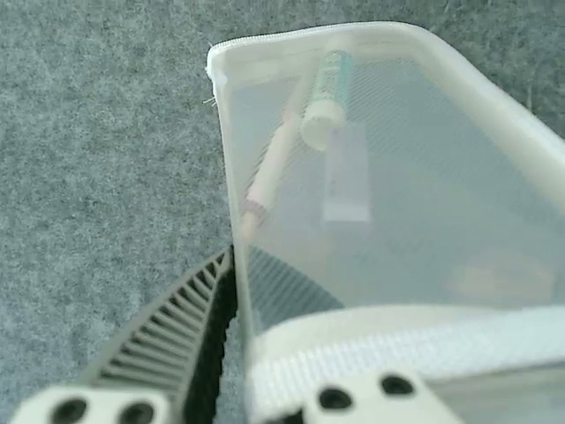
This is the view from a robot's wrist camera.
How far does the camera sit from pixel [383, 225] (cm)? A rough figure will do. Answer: 17 cm
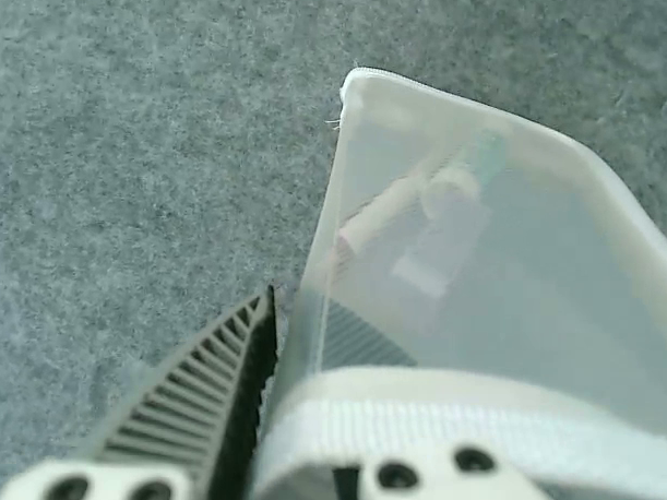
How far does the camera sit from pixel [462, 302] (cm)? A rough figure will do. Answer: 18 cm
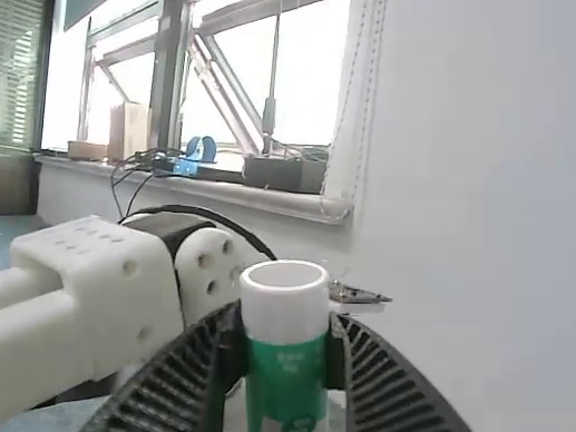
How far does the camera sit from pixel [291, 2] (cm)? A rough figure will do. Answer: 105 cm
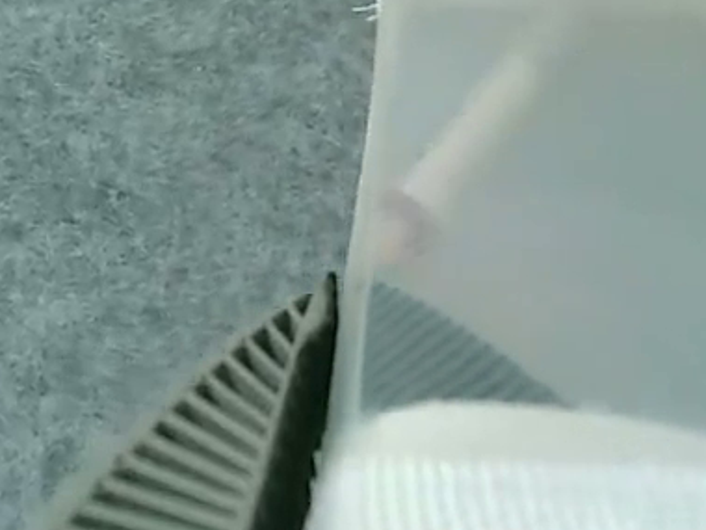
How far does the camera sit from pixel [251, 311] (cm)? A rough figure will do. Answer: 25 cm
